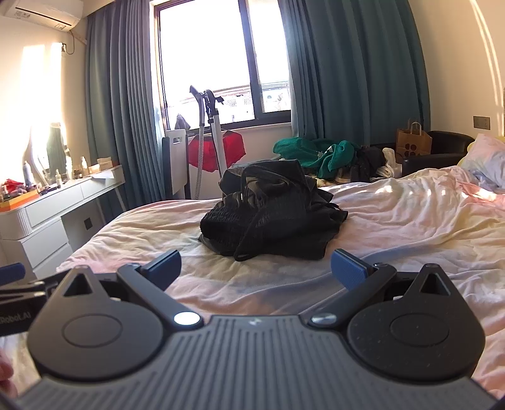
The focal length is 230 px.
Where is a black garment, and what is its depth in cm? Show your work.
Position in the image: (274, 209)
Endpoints: (272, 161), (274, 254)
Size in the image = sqrt((274 - 272)^2 + (254 - 161)^2) = 93 px
Real size ≈ 19.8 cm
Distance = focal length * real size / size in the image = 230 * 19.8 / 93 = 49.0 cm
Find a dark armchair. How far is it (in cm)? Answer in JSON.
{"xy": [449, 147], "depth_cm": 131.2}
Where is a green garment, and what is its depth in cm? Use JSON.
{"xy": [319, 155], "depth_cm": 162.7}
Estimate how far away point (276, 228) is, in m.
0.45
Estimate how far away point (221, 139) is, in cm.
125.0
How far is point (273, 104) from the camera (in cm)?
189.7
